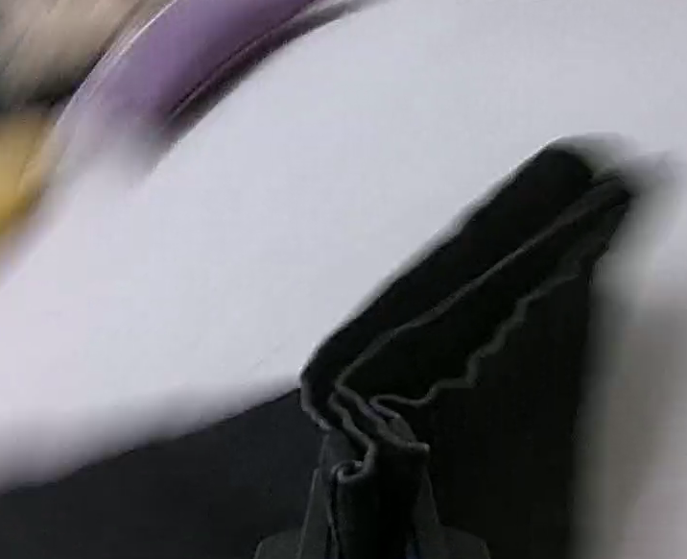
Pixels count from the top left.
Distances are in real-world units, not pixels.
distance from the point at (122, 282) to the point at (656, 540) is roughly 35.8 cm
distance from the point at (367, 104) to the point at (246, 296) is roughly 20.3 cm
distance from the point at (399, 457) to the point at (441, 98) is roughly 33.9 cm
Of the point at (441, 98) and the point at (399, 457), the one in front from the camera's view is the point at (399, 457).
